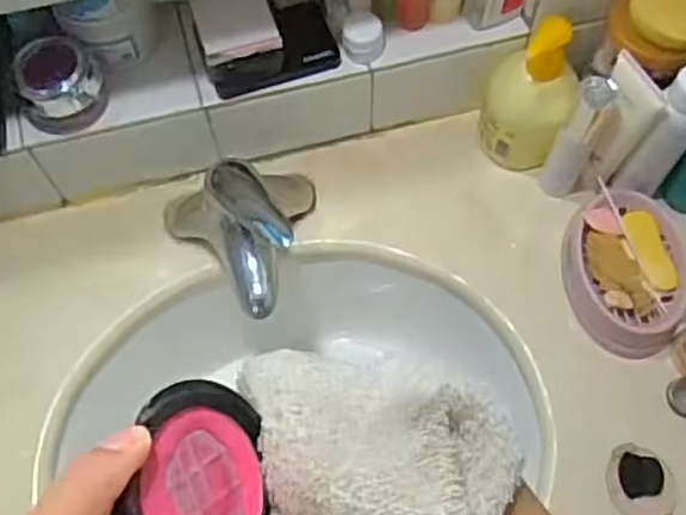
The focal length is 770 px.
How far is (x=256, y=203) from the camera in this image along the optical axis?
2.075 feet

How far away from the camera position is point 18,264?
0.724 m

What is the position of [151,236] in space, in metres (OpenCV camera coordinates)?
(-0.179, -0.020, 0.734)

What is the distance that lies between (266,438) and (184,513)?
3.7 cm

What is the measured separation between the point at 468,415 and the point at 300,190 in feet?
1.672

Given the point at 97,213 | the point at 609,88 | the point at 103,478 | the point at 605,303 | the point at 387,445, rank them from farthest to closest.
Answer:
the point at 97,213, the point at 605,303, the point at 609,88, the point at 387,445, the point at 103,478

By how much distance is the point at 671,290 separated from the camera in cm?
67.3

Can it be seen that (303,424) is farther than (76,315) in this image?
No

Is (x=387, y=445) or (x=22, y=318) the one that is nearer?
(x=387, y=445)

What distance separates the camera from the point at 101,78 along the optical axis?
0.645 metres

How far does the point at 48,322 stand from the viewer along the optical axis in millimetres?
704

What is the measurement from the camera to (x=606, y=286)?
0.678 meters

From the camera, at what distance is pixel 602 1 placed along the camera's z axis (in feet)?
2.210

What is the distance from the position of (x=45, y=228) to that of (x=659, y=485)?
0.592 metres

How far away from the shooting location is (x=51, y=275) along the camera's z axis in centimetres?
72.3

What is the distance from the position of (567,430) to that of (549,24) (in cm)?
34.0

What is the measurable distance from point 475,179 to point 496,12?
165 mm

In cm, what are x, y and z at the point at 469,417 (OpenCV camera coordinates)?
(4.3, 5.4, 26.0)

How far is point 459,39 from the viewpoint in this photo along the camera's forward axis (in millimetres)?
710

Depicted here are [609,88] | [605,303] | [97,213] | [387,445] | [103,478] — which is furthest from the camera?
[97,213]

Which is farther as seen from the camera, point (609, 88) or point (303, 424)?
point (609, 88)

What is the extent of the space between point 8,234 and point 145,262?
0.131 metres

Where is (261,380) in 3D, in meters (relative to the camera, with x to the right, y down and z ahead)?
(-0.029, 0.044, 0.277)
